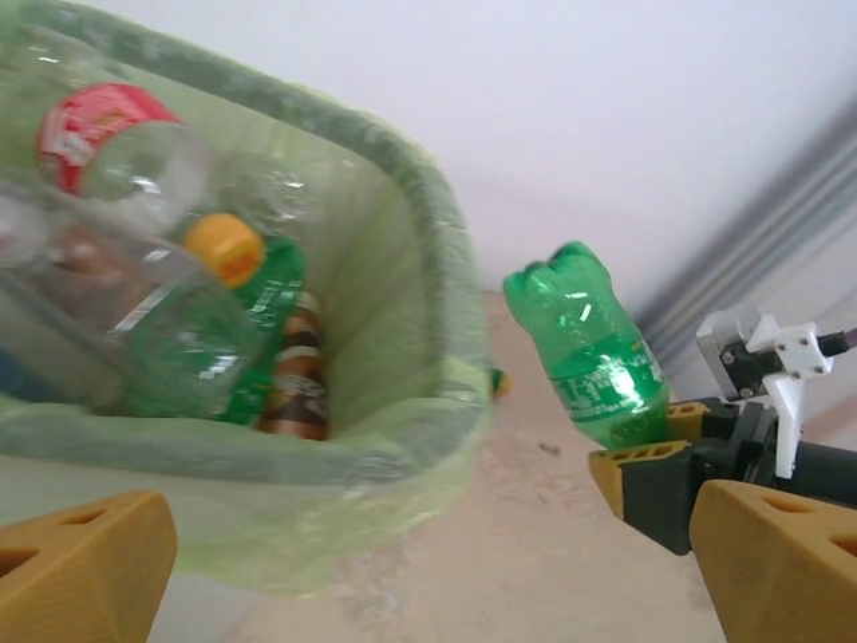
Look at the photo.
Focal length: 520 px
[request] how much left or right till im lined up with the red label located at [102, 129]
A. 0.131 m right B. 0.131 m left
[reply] B. 0.131 m left
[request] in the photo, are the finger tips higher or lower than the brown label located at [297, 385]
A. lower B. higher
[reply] A. lower
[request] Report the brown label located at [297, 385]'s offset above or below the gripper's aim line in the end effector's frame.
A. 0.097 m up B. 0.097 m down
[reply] B. 0.097 m down
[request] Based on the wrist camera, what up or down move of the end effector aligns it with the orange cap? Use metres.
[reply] 0.005 m up
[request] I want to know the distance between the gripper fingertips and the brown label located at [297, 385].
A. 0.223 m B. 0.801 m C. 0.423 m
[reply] A. 0.223 m
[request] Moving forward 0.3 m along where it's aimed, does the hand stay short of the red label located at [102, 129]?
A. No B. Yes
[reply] A. No
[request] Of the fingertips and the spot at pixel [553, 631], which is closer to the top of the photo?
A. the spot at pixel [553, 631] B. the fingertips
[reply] B. the fingertips
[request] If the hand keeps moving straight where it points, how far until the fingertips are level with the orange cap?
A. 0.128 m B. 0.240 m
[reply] A. 0.128 m
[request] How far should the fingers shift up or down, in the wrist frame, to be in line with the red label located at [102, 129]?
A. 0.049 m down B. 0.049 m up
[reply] B. 0.049 m up
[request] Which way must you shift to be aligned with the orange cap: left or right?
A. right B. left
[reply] B. left
